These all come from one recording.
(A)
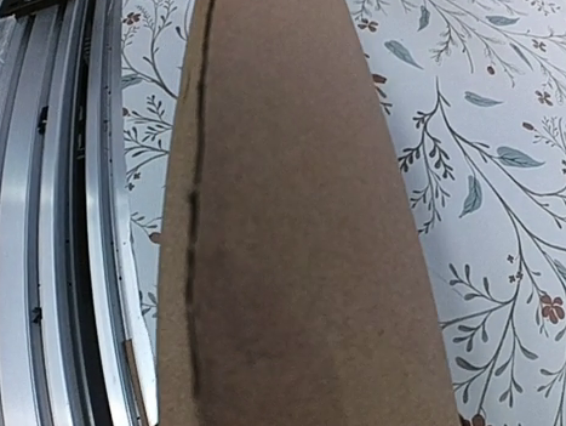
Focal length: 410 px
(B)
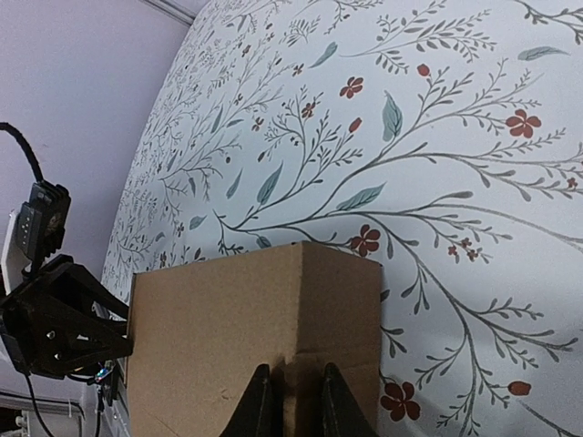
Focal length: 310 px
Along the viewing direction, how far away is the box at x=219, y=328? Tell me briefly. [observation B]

About 12.0 centimeters.

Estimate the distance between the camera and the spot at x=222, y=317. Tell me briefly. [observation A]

Approximately 6.6 centimeters.

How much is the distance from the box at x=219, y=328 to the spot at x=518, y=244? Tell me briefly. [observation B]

Roughly 12.1 centimeters in a straight line.

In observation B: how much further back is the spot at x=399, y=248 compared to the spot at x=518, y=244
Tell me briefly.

Close to 3.7 centimeters.

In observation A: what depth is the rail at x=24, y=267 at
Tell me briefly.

Approximately 18.3 centimeters.

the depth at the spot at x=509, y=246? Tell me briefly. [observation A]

18.6 centimeters.

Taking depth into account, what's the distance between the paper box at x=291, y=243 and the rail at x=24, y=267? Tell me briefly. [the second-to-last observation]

It comes to 17.4 centimeters.

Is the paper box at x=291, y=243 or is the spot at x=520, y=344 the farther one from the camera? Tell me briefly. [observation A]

The farther one is the spot at x=520, y=344.

